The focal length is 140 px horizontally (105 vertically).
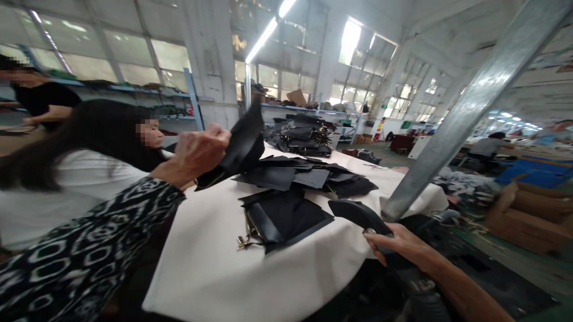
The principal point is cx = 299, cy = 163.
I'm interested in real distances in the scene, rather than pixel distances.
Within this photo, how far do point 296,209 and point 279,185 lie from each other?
0.145 m

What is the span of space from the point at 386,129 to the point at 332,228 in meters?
7.144

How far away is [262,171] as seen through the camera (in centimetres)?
63.5

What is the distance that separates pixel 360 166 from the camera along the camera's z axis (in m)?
1.008

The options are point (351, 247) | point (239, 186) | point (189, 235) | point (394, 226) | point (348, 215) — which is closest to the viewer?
point (394, 226)

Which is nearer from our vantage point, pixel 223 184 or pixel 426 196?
pixel 223 184

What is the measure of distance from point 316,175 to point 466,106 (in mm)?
473

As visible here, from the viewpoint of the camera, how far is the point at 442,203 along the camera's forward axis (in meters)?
0.832

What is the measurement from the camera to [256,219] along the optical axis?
0.426 m

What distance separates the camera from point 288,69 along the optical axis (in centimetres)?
307.5

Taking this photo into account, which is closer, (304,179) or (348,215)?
(348,215)

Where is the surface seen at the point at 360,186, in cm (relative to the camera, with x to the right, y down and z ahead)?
(27.8, 13.8, 62.9)

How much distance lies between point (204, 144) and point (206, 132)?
1.10 inches

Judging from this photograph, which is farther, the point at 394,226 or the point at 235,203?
the point at 235,203

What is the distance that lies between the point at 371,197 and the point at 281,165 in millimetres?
431

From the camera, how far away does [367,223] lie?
0.286 metres

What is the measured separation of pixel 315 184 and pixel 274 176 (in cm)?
18.3

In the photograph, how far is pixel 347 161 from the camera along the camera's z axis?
3.583ft

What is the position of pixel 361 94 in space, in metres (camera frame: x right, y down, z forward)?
(2.319, -3.415, 5.150)

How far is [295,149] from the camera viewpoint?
1.244 m

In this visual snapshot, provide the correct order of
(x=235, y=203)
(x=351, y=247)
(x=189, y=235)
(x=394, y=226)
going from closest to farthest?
(x=394, y=226) → (x=189, y=235) → (x=351, y=247) → (x=235, y=203)

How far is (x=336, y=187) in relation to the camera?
0.589 m

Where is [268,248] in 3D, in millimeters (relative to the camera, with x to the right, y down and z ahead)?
(-75, 277, 341)
